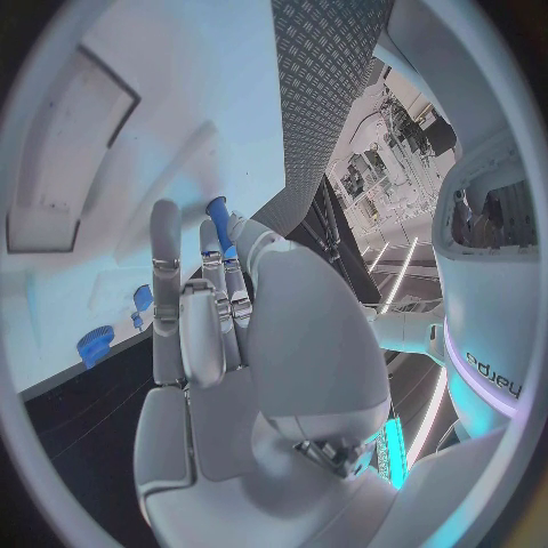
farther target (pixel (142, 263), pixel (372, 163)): pixel (372, 163)
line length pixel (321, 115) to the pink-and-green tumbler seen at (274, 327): not in the image
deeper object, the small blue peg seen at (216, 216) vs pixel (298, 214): pixel (298, 214)
